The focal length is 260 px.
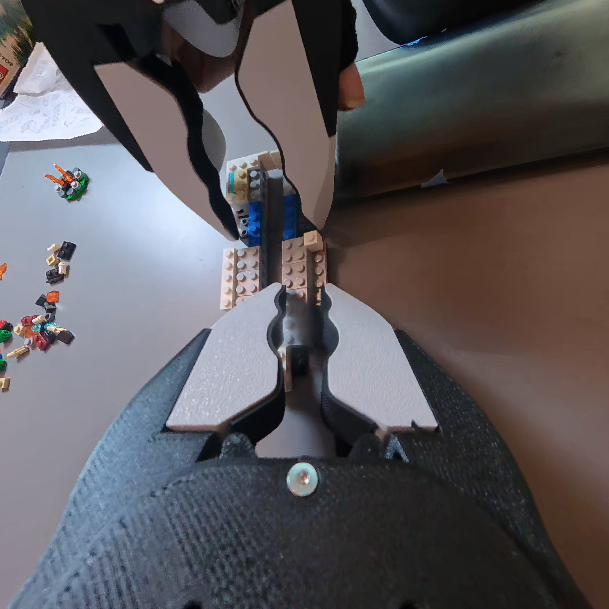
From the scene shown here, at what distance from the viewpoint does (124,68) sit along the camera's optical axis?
9.3 centimetres

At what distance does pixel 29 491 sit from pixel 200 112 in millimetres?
278

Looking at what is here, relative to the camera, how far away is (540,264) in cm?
13.3

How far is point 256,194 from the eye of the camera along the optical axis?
16.9 centimetres

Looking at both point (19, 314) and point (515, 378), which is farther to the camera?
point (19, 314)

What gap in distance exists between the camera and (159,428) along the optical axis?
0.06 meters

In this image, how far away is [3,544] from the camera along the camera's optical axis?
18.0 cm

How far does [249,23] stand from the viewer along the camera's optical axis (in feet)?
0.34

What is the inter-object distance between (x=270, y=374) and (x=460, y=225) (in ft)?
0.46

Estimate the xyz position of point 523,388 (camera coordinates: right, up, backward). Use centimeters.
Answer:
(10.5, -4.0, -12.3)

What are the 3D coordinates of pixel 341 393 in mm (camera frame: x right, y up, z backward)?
(10, -25, -71)

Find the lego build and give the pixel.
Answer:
[275,264]

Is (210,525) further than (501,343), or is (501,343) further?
(501,343)

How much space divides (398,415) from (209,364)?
56 millimetres

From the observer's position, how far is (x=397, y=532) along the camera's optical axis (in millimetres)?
43

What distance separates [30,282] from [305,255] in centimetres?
27.3

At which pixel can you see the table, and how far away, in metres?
(132, 230), 0.220 metres

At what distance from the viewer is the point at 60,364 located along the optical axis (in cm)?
20.6

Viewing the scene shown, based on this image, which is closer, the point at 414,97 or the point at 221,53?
the point at 221,53
